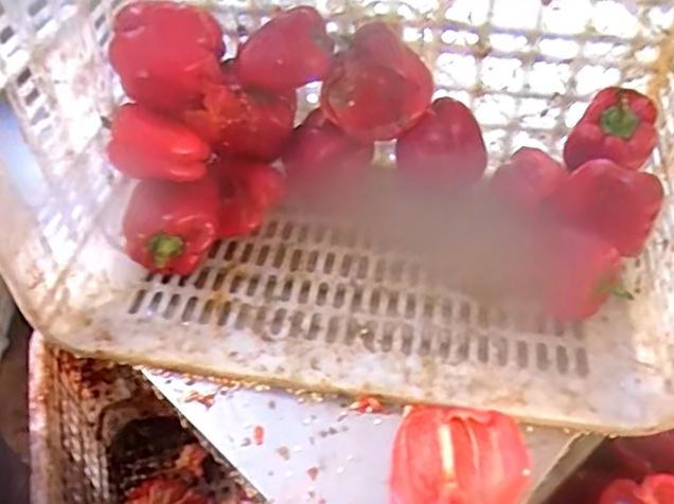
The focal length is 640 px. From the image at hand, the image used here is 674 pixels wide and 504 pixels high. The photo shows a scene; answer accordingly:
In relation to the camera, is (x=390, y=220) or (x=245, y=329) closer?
(x=245, y=329)

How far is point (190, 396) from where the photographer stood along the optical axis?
0.515 meters

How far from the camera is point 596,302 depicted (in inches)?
21.01

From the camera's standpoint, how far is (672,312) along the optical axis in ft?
1.563

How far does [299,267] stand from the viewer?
1.924 ft

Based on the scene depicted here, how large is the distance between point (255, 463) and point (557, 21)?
434 millimetres

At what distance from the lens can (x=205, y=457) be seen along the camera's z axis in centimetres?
81.5

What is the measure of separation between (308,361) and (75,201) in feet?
0.761

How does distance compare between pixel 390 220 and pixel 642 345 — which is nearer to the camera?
pixel 642 345

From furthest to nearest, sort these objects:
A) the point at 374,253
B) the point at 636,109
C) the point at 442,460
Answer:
the point at 374,253, the point at 636,109, the point at 442,460

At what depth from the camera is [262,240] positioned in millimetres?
604

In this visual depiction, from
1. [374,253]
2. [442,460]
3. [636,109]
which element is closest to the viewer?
[442,460]

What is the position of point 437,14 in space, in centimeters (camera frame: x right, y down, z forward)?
(8.6, -20.5, 55.0)

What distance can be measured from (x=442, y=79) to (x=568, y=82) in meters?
0.112

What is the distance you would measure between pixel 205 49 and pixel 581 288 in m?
0.371

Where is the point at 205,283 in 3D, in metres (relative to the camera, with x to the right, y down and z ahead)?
(-0.118, 0.028, 0.570)

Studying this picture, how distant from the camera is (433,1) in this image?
21.24 inches

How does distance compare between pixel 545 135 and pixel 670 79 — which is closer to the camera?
pixel 670 79

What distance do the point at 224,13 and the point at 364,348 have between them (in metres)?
0.306

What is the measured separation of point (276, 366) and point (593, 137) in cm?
32.8

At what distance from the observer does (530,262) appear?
1.784 feet

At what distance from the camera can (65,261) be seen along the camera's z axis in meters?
0.518

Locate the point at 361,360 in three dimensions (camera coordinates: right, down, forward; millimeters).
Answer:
(20, 89, 522)
